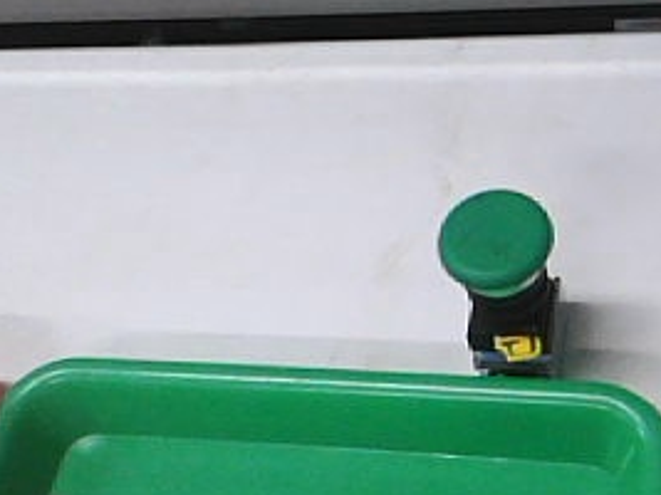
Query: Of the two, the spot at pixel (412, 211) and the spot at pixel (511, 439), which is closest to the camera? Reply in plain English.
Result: That would be the spot at pixel (511, 439).
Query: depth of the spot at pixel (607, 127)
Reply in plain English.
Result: 50.3 cm.
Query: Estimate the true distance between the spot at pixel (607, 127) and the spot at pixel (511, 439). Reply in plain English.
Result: approx 15.2 cm
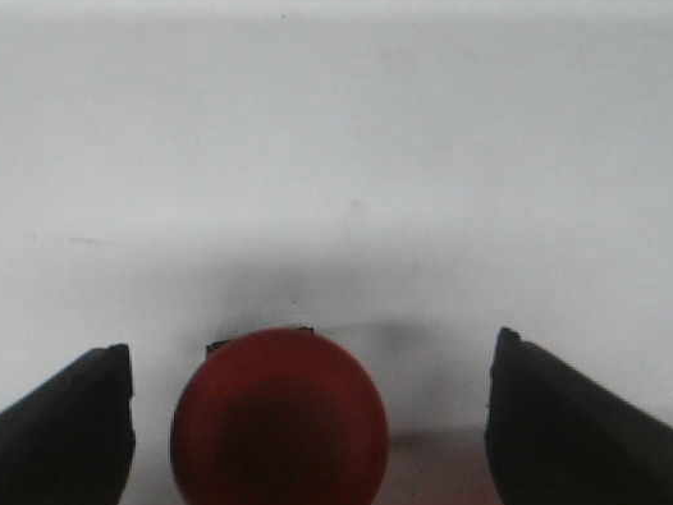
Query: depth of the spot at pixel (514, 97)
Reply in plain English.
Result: 21.5 cm.
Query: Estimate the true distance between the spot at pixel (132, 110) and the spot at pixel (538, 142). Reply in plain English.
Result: approx 13.4 cm
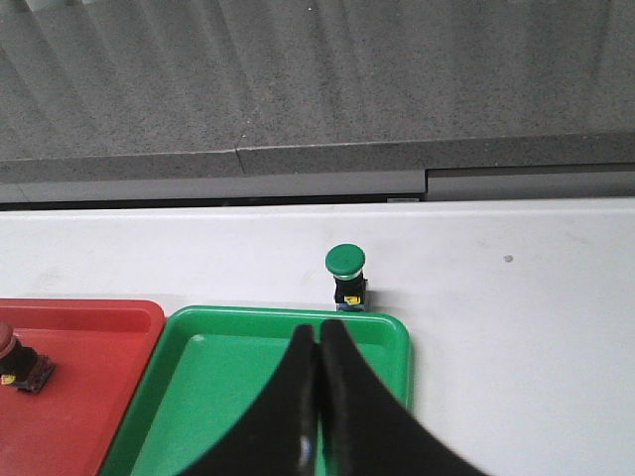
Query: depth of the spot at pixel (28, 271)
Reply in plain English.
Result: 65.0 cm.
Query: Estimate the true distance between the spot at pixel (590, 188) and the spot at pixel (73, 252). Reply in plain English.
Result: approx 65.3 cm
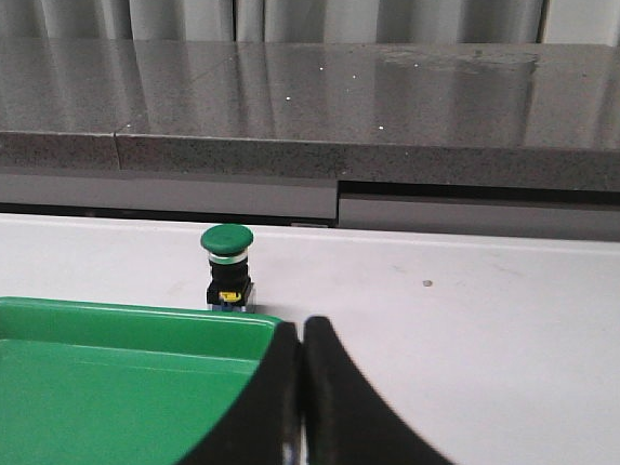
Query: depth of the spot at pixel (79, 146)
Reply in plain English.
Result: 53.6 cm.
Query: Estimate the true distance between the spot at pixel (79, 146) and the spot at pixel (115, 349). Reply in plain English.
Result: approx 24.4 cm
